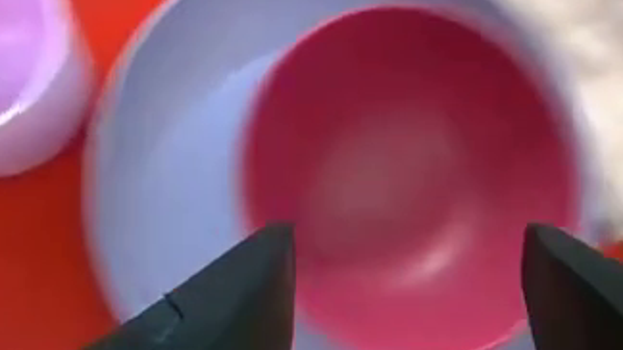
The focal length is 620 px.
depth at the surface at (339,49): 0.27 m
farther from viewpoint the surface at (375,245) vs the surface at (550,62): the surface at (550,62)
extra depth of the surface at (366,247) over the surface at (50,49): 0.07 m
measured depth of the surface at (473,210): 0.30 m
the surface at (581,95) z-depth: 0.36 m
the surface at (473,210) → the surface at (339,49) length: 0.11 m
